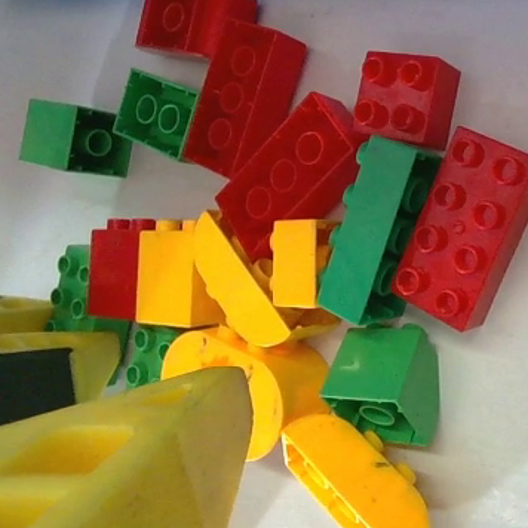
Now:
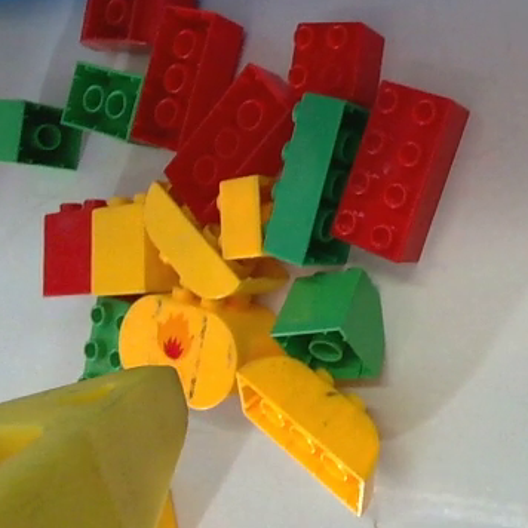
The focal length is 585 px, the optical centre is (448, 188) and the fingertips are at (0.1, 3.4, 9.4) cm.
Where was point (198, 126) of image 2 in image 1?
[253, 154]
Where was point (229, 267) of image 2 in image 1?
[279, 314]
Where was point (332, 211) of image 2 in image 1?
[394, 264]
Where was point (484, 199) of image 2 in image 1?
out of view
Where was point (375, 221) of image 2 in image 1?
[442, 285]
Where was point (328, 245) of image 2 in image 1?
[385, 298]
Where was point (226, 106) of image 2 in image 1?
[284, 135]
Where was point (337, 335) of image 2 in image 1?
[391, 406]
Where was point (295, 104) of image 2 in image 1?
[361, 144]
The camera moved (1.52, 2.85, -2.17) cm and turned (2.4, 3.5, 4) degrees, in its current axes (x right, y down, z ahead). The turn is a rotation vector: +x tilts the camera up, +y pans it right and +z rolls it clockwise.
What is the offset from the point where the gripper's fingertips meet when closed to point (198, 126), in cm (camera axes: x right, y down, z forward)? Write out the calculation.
Same point in image 1: (253, 154)
Lens distortion: small
With the camera's turn undone = (253, 154) rotated by (-2.4, -3.5, -4) degrees = (212, 193)
Shift in y = 193 - 126 = 67 px
Pixels from centre = 193 - 188 = 5 px
Depth = (focal length × move down - pixels from centre × move ahead) / shift = (585 × 2.85 - 5 × (-2.17)) / 67 = (1667.25 - (-10.85)) / 67 = 1678.1 / 67 = 25.0 cm
Right of the camera = (x - centre x) × depth / focal length = (198 - 448) × 25.0 / 585 = -10.7 cm
Down from the camera = (y - centre y) × depth / focal length = (126 - 188) × 25.0 / 585 = -2.6 cm
Offset = (right, down, depth) - fingertips = (-10.7, -2.6, 25.0) - (0.1, 3.4, 9.4) = (-10.8, -6.0, 15.6) cm
Between the fingers? no
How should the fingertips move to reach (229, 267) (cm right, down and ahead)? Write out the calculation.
Same point in image 1: (279, 314)
Lens distortion: small
With the camera's turn undone = (279, 314) rotated by (-2.4, -3.5, -4) degrees = (248, 356)
Shift in y = 356 - 267 = 89 px
Pixels from centre = 356 - 188 = 168 px
Depth = (focal length × move down - pixels from centre × move ahead) / shift = (585 × 2.85 - 168 × (-2.17)) / 89 = (1667.25 - (-364.56)) / 89 = 2031.81 / 89 = 22.8 cm
Right of the camera = (x - centre x) × depth / focal length = (229 - 448) × 22.8 / 585 = -8.5 cm
Down from the camera = (y - centre y) × depth / focal length = (267 - 188) × 22.8 / 585 = 3.1 cm
Offset = (right, down, depth) - fingertips = (-8.5, 3.1, 22.8) - (0.1, 3.4, 9.4) = (-8.6, -0.3, 13.4) cm
Between the fingers? no
